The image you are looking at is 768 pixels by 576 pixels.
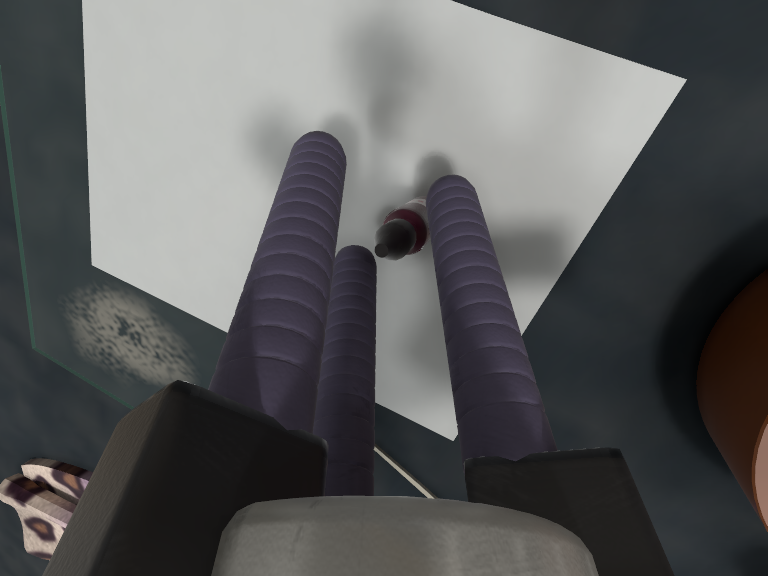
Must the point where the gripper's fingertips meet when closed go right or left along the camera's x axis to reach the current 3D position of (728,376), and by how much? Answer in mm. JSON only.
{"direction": "right", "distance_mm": 123}

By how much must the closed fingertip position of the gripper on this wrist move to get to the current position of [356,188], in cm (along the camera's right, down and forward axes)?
(-1.0, -1.5, 4.3)

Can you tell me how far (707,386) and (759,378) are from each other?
3.2 cm

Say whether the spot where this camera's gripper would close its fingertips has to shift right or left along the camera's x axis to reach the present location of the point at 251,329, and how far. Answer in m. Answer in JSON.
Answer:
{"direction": "left", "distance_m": 0.018}

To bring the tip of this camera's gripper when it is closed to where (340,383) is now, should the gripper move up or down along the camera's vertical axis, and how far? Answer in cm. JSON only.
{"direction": "down", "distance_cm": 5.7}

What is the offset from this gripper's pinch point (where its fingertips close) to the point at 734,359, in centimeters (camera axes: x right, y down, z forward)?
(12.4, 5.6, -0.4)

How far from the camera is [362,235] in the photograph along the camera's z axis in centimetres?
18.8

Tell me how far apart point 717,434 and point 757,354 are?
4.0 cm

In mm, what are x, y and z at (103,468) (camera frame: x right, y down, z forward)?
(-33, 21, 45)

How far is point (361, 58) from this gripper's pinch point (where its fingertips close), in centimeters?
6.8

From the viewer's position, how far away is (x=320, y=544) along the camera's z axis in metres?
0.04

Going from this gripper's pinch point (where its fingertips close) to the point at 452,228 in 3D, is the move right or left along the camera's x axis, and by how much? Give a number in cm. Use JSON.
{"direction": "right", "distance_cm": 2.2}

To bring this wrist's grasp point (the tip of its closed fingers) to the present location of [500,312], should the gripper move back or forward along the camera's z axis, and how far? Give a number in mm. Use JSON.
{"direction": "back", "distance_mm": 54}

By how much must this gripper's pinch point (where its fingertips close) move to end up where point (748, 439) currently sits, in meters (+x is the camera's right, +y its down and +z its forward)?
(0.116, 0.078, -0.017)

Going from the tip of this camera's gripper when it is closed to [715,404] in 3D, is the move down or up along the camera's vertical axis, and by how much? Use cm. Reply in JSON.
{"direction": "down", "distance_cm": 7.4}

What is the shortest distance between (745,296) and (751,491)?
6.6 cm

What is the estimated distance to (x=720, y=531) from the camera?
17.8cm

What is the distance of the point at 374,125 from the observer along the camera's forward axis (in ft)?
0.55

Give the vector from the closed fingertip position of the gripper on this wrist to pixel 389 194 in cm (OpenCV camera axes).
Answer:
(0.6, -1.2, 4.0)

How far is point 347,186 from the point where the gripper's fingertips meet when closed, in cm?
4.9
